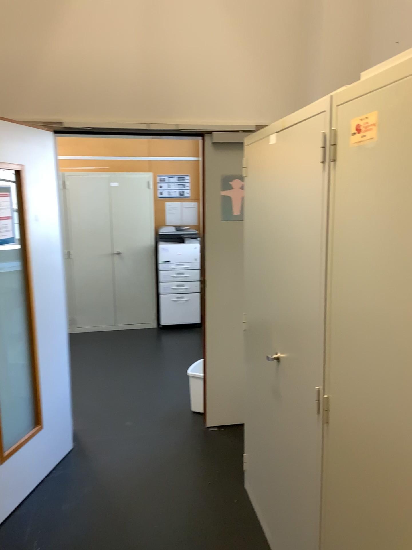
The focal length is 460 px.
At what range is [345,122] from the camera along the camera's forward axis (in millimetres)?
1223

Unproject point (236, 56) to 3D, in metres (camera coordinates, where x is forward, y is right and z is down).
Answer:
(2.87, 0.19, -1.34)

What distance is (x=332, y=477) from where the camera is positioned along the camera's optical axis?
1.38m

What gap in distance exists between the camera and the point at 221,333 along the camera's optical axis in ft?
10.3

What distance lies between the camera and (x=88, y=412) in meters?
3.40

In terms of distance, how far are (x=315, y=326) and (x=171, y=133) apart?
5.94 feet

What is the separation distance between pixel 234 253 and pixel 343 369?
6.00 ft

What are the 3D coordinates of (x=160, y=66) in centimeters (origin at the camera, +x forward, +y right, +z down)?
(280, -27, -124)

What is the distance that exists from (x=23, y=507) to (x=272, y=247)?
6.13 ft

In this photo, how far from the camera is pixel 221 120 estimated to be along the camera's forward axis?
292 cm

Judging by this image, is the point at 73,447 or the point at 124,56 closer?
the point at 124,56

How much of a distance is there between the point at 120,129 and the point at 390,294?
2.18 metres

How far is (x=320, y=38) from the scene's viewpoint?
2646 millimetres

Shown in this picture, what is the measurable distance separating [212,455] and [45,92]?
2.43 meters

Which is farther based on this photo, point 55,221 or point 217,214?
point 217,214

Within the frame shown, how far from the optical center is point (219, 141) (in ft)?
9.58

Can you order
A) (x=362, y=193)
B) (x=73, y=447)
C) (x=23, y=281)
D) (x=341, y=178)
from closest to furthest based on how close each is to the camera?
(x=362, y=193) < (x=341, y=178) < (x=23, y=281) < (x=73, y=447)

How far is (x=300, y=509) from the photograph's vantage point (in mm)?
1658

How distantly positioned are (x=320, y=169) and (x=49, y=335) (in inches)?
76.2

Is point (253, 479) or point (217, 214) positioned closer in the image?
point (253, 479)

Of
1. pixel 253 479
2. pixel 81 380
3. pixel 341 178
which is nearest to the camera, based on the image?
pixel 341 178

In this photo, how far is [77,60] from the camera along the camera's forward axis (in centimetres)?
270

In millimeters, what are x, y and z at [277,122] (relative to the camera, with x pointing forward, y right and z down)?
(1761, 277, -565)
